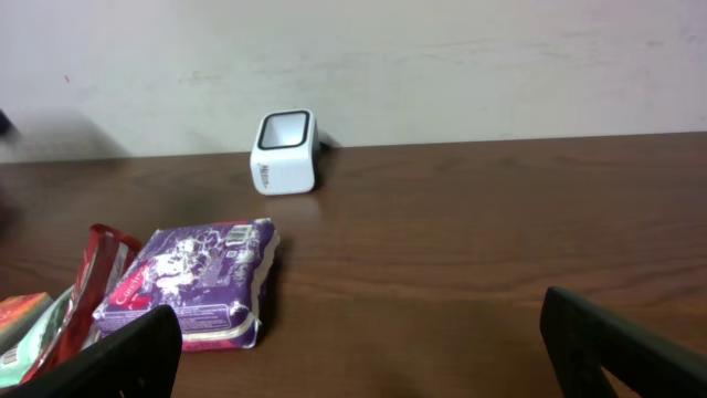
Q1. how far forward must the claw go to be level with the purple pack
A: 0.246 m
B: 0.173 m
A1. B: 0.173 m

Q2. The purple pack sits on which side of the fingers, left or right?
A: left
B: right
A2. A: left

